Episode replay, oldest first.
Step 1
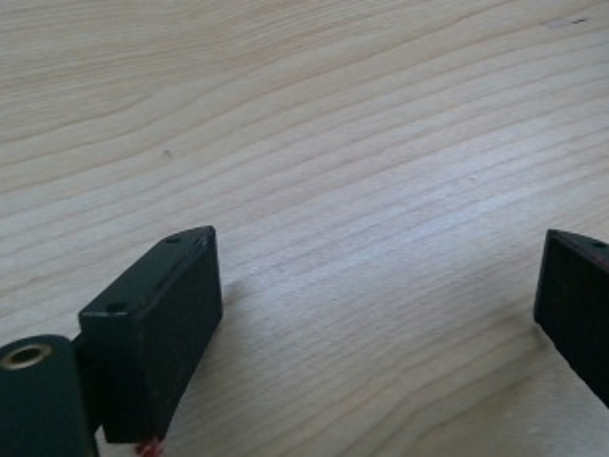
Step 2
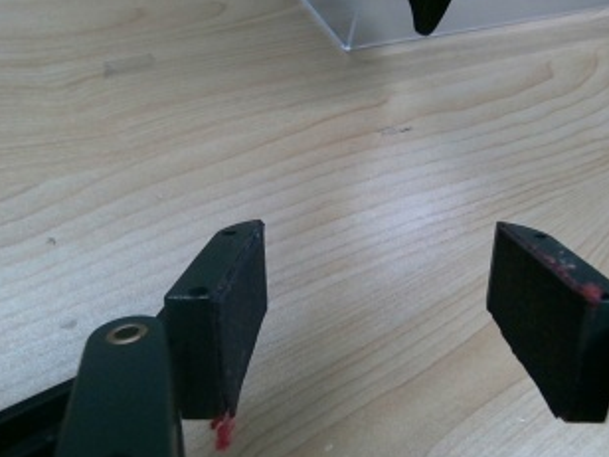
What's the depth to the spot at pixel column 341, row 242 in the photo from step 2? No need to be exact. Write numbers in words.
seventeen centimetres

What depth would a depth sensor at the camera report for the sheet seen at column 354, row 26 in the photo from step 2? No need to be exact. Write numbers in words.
twenty-two centimetres

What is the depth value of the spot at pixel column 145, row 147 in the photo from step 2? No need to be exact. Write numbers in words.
eighteen centimetres

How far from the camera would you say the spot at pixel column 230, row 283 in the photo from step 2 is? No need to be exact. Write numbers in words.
eight centimetres

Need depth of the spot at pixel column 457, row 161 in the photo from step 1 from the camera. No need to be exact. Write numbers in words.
thirteen centimetres

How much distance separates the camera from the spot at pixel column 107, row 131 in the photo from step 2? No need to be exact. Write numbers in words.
eighteen centimetres

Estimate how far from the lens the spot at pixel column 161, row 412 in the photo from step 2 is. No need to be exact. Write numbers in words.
five centimetres

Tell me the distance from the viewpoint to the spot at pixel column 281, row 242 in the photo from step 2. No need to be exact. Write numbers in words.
sixteen centimetres

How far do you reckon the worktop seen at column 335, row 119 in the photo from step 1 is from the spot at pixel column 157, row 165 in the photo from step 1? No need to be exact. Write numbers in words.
five centimetres

